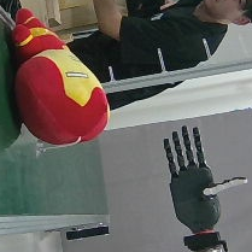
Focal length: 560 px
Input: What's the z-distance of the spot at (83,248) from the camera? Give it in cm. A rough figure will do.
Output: About 182 centimetres
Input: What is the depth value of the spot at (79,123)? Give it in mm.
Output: About 701 millimetres
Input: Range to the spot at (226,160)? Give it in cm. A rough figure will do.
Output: About 179 centimetres
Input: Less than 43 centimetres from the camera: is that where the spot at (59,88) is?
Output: No
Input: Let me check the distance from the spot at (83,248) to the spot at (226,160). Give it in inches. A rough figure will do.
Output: About 21 inches
